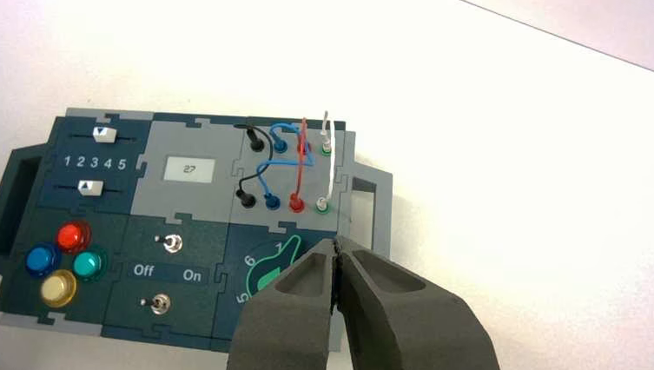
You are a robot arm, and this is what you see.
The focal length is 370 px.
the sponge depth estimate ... no sponge in view
point 135,323 depth (from camera) ... 0.314 m
measured depth of the small display ... 0.354 m
point 631,211 z-depth ... 0.396 m
